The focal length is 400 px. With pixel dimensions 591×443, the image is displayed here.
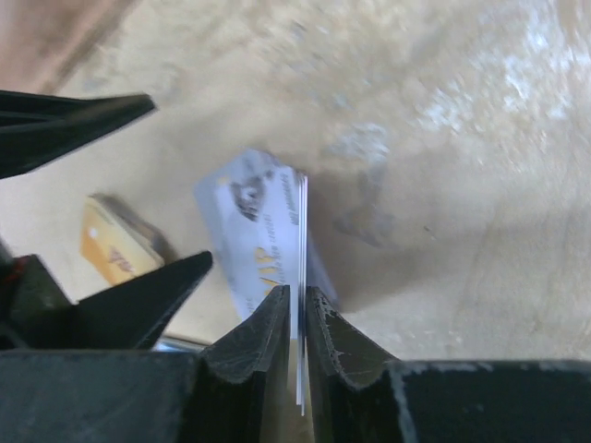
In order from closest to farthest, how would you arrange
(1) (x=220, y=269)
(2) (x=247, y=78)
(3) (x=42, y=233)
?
(2) (x=247, y=78) → (1) (x=220, y=269) → (3) (x=42, y=233)

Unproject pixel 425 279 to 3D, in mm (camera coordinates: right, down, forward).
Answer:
(58, 26, 178)

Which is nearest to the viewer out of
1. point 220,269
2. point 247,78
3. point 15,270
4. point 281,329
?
point 281,329

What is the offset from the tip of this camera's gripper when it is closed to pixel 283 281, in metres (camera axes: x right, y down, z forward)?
(-0.007, 0.002, 0.059)

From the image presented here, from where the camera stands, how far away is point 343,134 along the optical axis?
0.627 feet

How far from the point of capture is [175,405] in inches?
1.20

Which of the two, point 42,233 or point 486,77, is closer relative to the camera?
point 486,77

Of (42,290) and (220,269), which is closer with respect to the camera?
(42,290)

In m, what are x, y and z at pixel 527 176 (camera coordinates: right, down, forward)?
(0.088, -0.017, 0.150)

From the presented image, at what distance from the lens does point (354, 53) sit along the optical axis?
0.182m

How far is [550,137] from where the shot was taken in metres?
0.144

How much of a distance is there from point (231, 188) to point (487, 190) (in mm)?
126

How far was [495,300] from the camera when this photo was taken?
0.533 ft

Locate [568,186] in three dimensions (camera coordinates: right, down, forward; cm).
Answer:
(9.9, -1.3, 14.3)

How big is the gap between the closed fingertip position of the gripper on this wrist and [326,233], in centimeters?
6.3

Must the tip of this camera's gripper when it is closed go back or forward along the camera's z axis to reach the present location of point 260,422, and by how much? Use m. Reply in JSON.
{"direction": "back", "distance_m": 0.096}

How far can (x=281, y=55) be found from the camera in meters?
0.204

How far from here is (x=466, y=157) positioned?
16.1 cm

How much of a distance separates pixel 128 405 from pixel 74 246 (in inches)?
14.81

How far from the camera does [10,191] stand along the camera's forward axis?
0.417 m

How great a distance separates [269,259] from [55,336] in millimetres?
108

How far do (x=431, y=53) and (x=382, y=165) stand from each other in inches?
1.97

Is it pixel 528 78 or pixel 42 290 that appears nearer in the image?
pixel 528 78

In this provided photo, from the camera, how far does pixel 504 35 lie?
0.147 meters

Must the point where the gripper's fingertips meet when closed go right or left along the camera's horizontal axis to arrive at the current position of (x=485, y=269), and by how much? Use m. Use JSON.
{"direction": "right", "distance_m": 0.078}

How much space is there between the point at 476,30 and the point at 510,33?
0.47 inches

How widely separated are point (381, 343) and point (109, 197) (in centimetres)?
23.5
